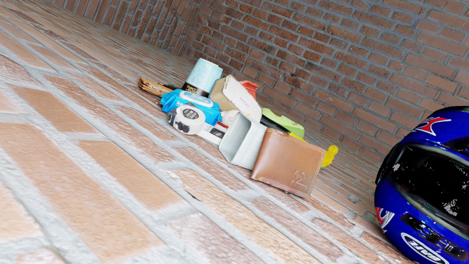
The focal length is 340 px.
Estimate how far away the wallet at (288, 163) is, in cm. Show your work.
Edges: (258, 151), (318, 173)
Real size ~ 11.7 cm
Apparent size = sqrt((318 - 258)**2 + (173 - 151)**2) = 64 px
Depth = focal length * real size / apparent size = 340 * 11.7 / 64 = 62.2 cm
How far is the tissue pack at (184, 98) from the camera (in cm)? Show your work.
Edges: (160, 100), (221, 117)
Real size ~ 15.5 cm
Apparent size = sqrt((221 - 160)**2 + (117 - 100)**2) = 63 px
Depth = focal length * real size / apparent size = 340 * 15.5 / 63 = 83.7 cm
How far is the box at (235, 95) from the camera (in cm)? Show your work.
Edges: (216, 80), (259, 122)
Real size ~ 17.4 cm
Apparent size = sqrt((259 - 216)**2 + (122 - 80)**2) = 60 px
Depth = focal length * real size / apparent size = 340 * 17.4 / 60 = 98.6 cm
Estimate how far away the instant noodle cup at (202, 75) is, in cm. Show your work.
Edges: (212, 62), (194, 93)
Real size ~ 10.7 cm
Apparent size = sqrt((212 - 194)**2 + (93 - 62)**2) = 36 px
Depth = focal length * real size / apparent size = 340 * 10.7 / 36 = 101.1 cm
